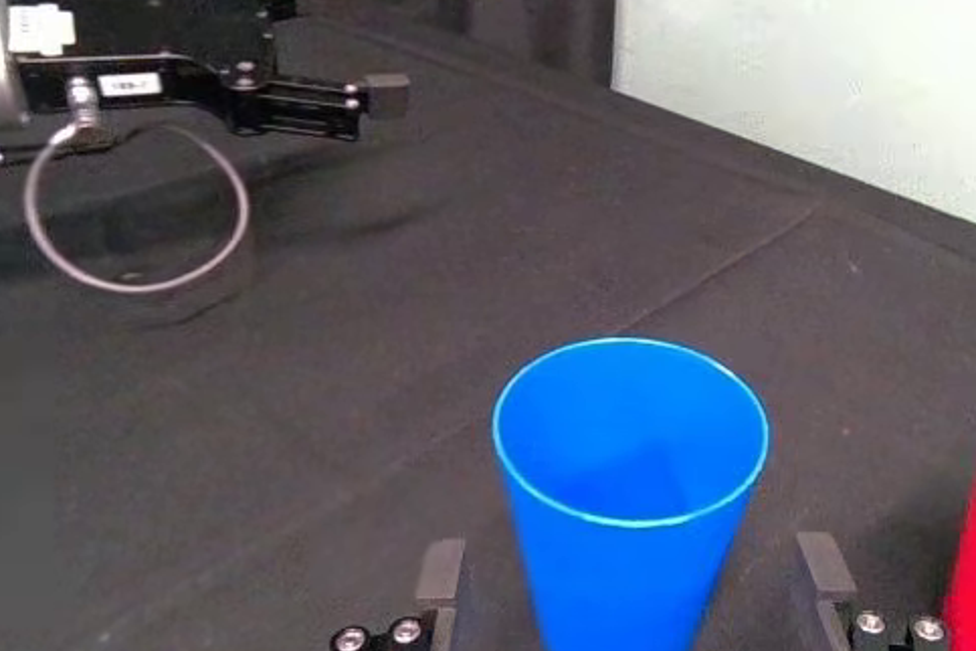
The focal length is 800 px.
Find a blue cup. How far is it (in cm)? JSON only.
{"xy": [633, 441], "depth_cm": 22.6}
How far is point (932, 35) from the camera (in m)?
0.694
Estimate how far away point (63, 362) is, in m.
0.328
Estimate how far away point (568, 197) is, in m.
0.456
